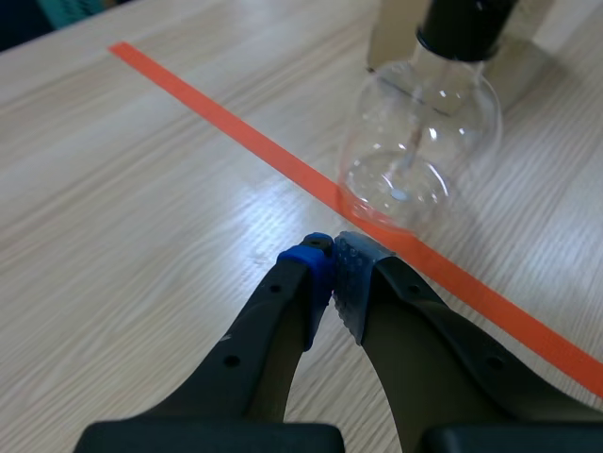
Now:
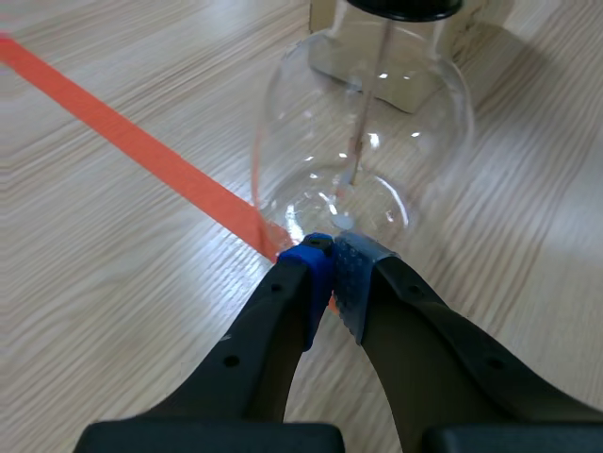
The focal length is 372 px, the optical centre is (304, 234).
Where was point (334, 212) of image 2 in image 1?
[392, 188]
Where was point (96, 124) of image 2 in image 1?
[208, 115]
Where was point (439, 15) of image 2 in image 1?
[483, 58]
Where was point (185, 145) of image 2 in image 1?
[277, 133]
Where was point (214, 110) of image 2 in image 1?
[296, 107]
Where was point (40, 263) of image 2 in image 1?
[184, 213]
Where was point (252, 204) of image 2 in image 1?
[334, 176]
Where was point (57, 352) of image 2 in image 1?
[205, 271]
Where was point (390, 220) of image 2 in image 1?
[433, 196]
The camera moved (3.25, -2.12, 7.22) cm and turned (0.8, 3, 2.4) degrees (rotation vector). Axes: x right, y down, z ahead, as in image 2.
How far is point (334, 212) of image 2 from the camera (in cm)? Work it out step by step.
Match in image 1: (392, 188)
Lens distortion: small
Corrected for the turn = (392, 188) rotated by (-0.8, -3, -2.4) degrees = (370, 191)
Disparity in x = 370 − 334 = 36 px
Pixels from centre = 370 − 304 = 66 px
Depth = (focal length × move right − pixels from centre × move ahead) ÷ disparity = (372 × 3.25 − 66 × 7.22) ÷ 36 = (1209 − 476.52) ÷ 36 = 732.48 ÷ 36 = 20.3 cm
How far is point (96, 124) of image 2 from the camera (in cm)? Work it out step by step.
Match in image 1: (208, 115)
Lens distortion: small
Corrected for the turn = (208, 115) rotated by (-0.8, -3, -2.4) degrees = (183, 123)
Disparity in x = 183 − 96 = 87 px
Pixels from centre = 183 − 304 = -121 px
Depth = (focal length × move right − pixels from centre × move ahead) ÷ disparity = (372 × 3.25 − (-121) × 7.22) ÷ 87 = (1209 − (-873.62)) ÷ 87 = 2082.62 ÷ 87 = 23.9 cm
